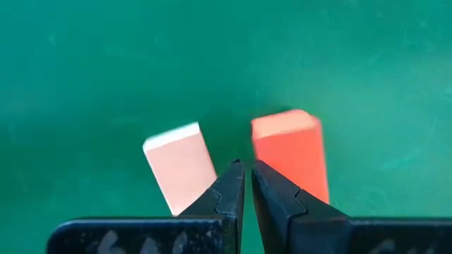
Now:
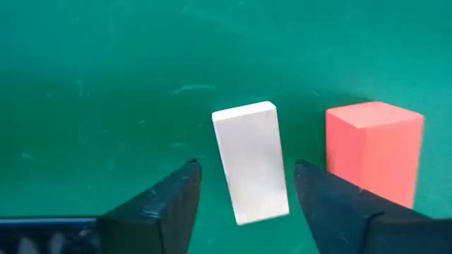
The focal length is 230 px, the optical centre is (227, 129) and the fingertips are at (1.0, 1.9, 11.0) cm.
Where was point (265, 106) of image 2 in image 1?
[190, 132]
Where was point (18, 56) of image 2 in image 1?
out of view
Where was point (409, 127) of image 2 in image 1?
[307, 132]
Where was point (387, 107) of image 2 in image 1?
[296, 115]
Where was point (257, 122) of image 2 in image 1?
[183, 146]
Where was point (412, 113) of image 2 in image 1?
[313, 120]
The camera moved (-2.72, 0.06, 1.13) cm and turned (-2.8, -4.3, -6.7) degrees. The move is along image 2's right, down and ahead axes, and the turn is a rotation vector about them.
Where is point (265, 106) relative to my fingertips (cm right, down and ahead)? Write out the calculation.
In image 1: (190, 132)
Lens distortion: small
Corrected for the turn = (190, 132) rotated by (2.8, 4.3, 6.7) degrees = (208, 118)
Parallax in x = 208 - 265 = -57 px
Pixels from centre = 208 - 227 = -19 px
Depth = (focal length × move right - pixels from centre × move ahead) / parallax = (230 × (-2.72) - (-19) × 1.13) / (-57) = (-625.6 - (-21.47)) / (-57) = -604.13 / (-57) = 10.6 cm
Right of the camera = (x - centre x) × depth / focal length = (265 - 227) × 10.6 / 230 = 1.8 cm
Down from the camera = (y - centre y) × depth / focal length = (106 - 129) × 10.6 / 230 = -1.1 cm
From the fingertips = (right, down, depth) - fingertips = (1.8, -1.1, 10.6) - (1.0, 1.9, 11.0) = (0.8, -3.0, -0.4) cm
Would closing now pinch that exact spot? no
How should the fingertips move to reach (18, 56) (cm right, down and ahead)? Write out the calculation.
In image 1: out of view, so can't triangulate
Depth ≈ 10.0 cm
Right of the camera ≈ -9.3 cm
Down from the camera ≈ -3.2 cm
From the fingertips = (right, down, depth) - fingertips = (-9.3, -3.2, 10.0) - (1.0, 1.9, 11.0) = (-10.3, -5.1, -1.0) cm
Would closing now pinch that exact spot? no
